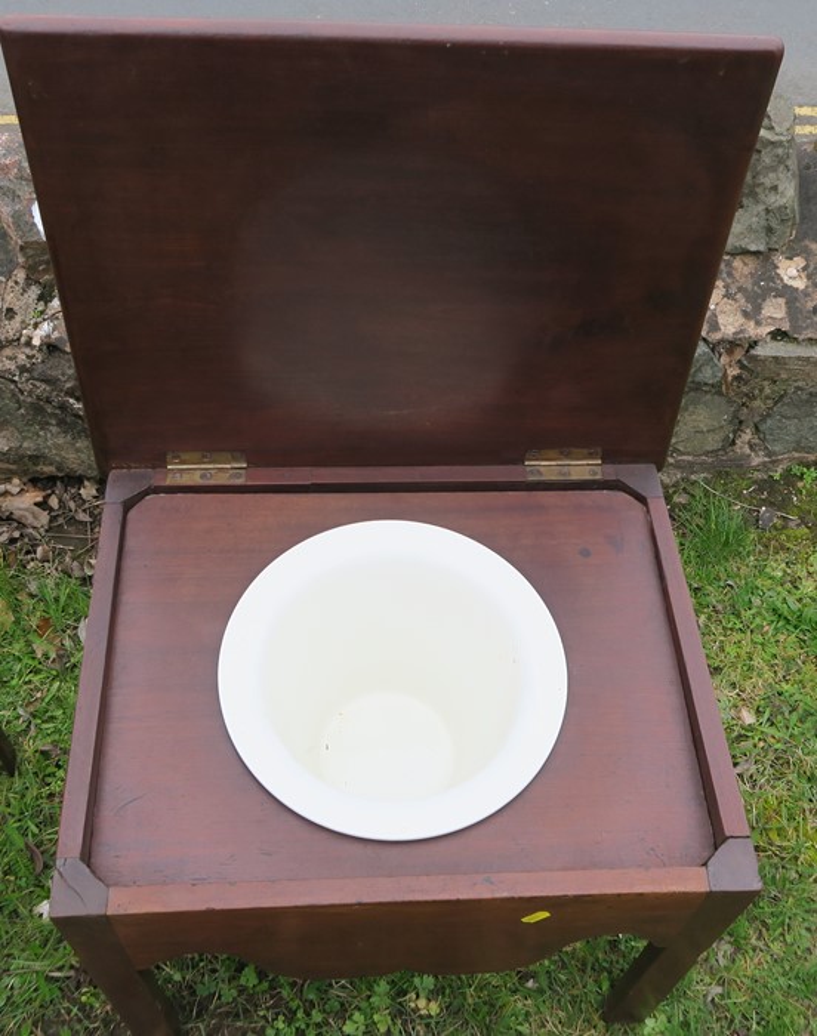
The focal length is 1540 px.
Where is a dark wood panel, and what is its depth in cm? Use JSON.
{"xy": [259, 841], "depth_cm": 113.1}
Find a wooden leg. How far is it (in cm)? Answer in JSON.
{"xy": [671, 959], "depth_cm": 123.2}
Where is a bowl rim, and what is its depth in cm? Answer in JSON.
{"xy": [384, 811], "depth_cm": 113.5}
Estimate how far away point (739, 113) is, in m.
1.11
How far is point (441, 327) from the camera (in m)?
1.22
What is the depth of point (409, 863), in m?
1.12
